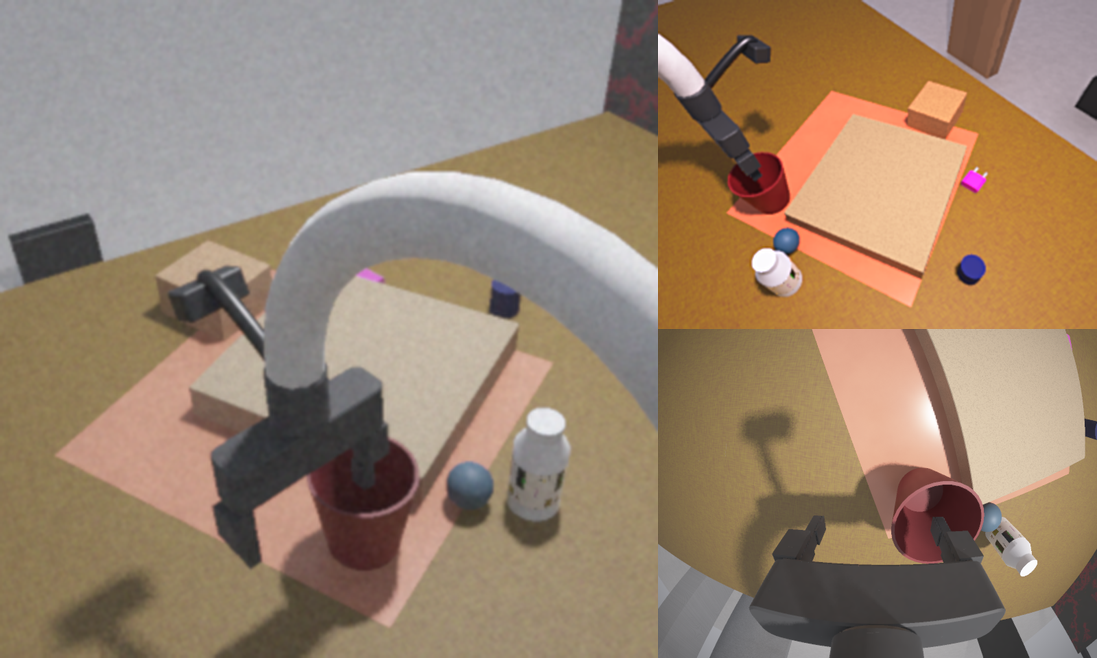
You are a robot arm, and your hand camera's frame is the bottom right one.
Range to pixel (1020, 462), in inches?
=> 7.5 in
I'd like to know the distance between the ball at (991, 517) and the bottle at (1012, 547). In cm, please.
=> 5.6 cm
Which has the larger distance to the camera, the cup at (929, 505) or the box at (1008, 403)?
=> the cup
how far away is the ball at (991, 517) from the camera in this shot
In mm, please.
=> 220 mm
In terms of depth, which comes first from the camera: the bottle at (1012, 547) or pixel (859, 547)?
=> the bottle at (1012, 547)
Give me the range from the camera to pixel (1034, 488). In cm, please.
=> 24.4 cm
